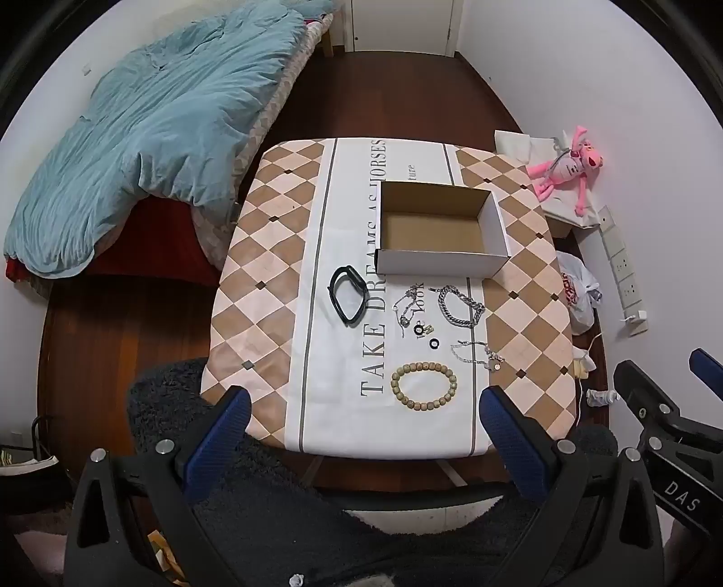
in the picture how much farther away point [537, 272] is than point [305, 524]
15.2 cm

